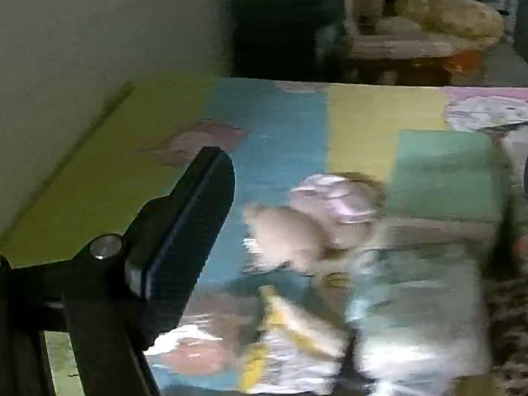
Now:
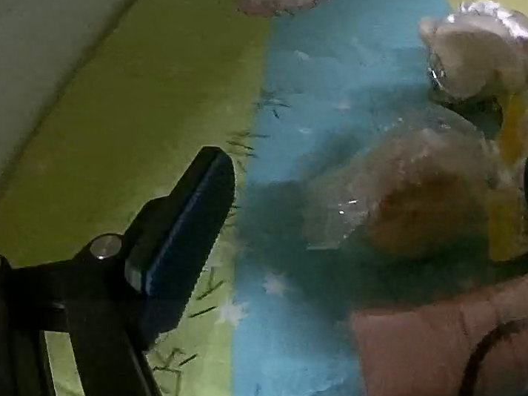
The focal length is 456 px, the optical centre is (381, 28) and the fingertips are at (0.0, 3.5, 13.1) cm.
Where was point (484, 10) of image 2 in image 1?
[318, 188]
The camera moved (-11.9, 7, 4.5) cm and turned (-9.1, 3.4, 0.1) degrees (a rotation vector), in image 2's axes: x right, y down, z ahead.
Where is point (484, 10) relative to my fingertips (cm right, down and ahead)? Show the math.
In image 1: (318, 188)
Lens distortion: small
Corrected for the turn = (318, 188) rotated by (9.1, -3.4, -0.1) degrees = (294, 112)
Shift in x = 294 − 484 = -190 px
Pixels from centre = 294 − 381 = -87 px
Depth = (focal length × move right − pixels from centre × move ahead) ÷ shift = (456 × (-11.9) − (-87) × 4.5) ÷ (-190) = (-5426.4 − (-391.5)) ÷ (-190) = -5034.9 ÷ (-190) = 26.5 cm
Right of the camera = (x − centre x) × depth ÷ focal length = (484 − 381) × 26.5 ÷ 456 = 6.0 cm
Down from the camera = (y − centre y) × depth ÷ focal length = (10 − 28) × 26.5 ÷ 456 = -1.0 cm
Offset = (right, down, depth) − fingertips = (6.0, -1.0, 26.5) − (0.0, 3.5, 13.1) = (6.0, -4.5, 13.4) cm
Would the fingertips close on that exact spot? no
